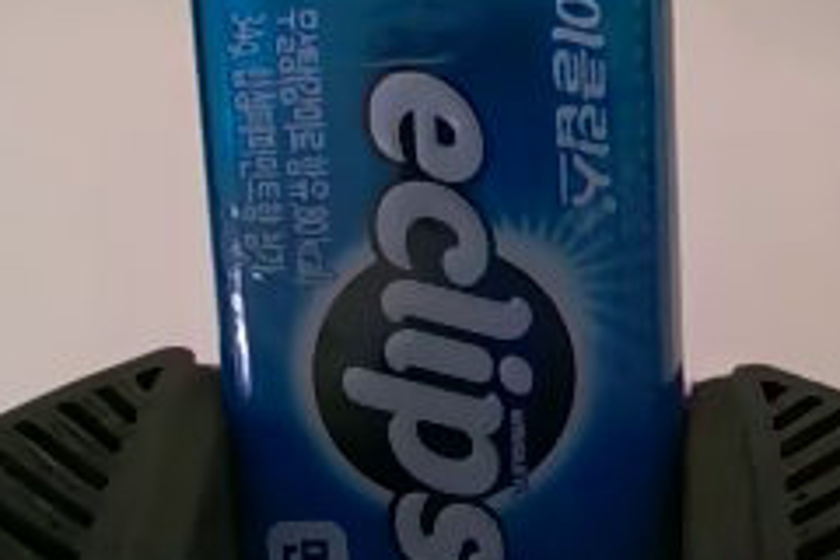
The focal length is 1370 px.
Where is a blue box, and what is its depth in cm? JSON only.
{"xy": [435, 113], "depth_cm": 10.9}
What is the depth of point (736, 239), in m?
0.278
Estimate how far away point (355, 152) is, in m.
0.110
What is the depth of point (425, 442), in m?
0.113
